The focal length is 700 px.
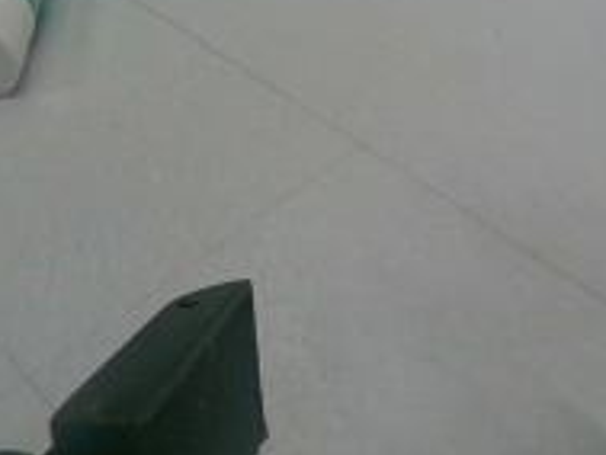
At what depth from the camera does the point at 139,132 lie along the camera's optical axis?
0.654 ft

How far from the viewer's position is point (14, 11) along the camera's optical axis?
21.5cm

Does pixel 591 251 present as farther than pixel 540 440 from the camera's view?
Yes

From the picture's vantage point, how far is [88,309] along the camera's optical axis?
16.2 centimetres

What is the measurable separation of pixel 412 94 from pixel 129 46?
8.9 cm

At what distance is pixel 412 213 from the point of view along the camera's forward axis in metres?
0.165

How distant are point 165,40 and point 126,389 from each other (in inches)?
6.81

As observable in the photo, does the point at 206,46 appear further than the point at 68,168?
Yes

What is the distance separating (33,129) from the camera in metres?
0.207

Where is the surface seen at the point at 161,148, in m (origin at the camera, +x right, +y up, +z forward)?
(-0.035, 0.020, 0.193)

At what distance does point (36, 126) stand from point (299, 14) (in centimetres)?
8.3

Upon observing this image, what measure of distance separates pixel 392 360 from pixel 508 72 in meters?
0.098

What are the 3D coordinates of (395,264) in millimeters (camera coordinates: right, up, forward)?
(21, -8, 156)

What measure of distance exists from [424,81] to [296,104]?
1.42 inches

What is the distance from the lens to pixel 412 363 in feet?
0.454

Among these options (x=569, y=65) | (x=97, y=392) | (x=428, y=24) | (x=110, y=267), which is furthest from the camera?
(x=428, y=24)

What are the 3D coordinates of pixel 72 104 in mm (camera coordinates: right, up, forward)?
(-62, 34, 212)

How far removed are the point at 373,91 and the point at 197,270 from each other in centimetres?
7.2

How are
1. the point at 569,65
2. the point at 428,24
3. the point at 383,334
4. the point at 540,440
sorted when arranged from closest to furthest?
the point at 540,440 < the point at 383,334 < the point at 569,65 < the point at 428,24

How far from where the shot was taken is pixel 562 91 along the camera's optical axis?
185mm

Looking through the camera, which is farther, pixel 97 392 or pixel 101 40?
pixel 101 40

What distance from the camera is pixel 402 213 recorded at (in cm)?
16.5

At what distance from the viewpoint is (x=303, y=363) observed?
0.143 m
